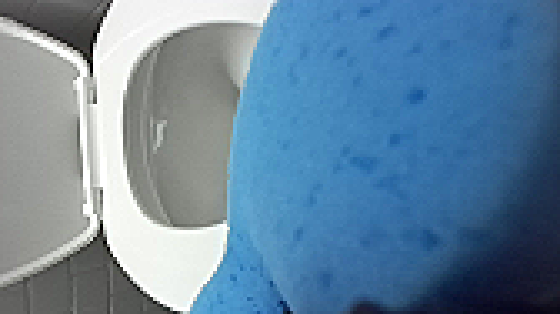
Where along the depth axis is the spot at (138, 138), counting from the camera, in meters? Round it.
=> Roughly 0.44 m.
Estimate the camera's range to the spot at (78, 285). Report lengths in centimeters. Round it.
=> It's 73 cm away.
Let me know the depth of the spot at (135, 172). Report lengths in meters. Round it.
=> It's about 0.42 m away.
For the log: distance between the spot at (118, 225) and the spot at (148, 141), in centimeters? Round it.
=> That's roughly 13 cm.
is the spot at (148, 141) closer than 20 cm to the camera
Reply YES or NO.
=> NO
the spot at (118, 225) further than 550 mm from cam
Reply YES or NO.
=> NO
